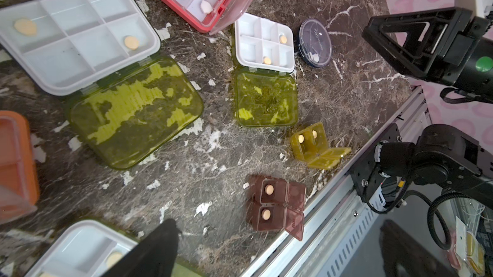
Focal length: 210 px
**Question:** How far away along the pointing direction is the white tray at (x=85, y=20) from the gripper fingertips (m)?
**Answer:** 0.123m

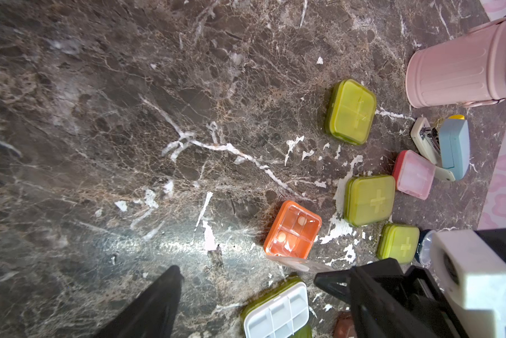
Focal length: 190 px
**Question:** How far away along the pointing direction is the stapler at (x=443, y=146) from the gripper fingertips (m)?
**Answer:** 0.245m

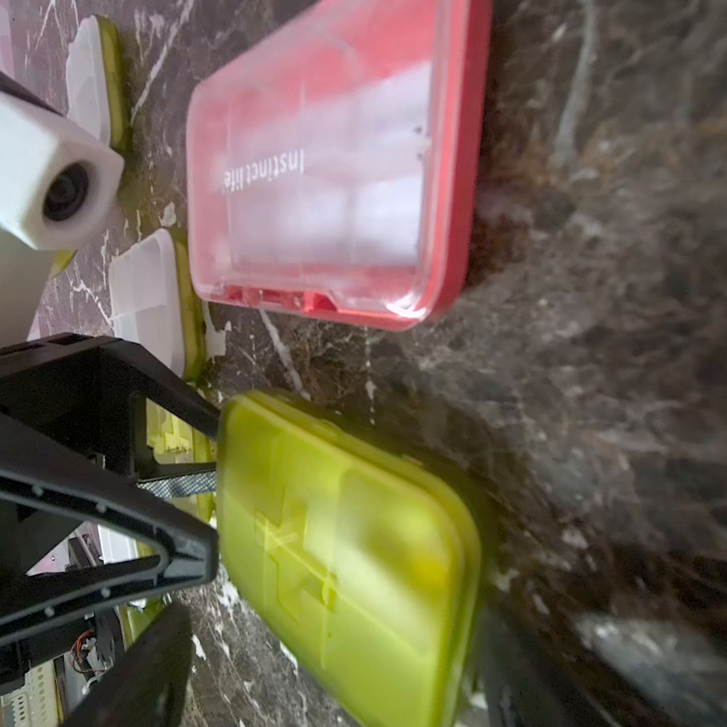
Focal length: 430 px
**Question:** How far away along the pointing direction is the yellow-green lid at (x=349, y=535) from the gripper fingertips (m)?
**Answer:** 0.018m

